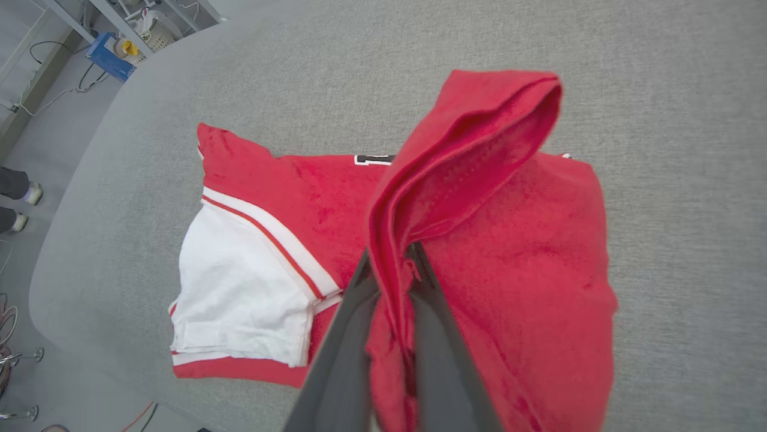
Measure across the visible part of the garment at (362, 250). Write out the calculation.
True size ≈ 24.9 cm
Edge pixels: (181, 250), (606, 250)
Size in the image = 606 − 181 = 425 px
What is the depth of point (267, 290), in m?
0.179
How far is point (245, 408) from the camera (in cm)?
19.8
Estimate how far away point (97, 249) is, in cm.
32.9
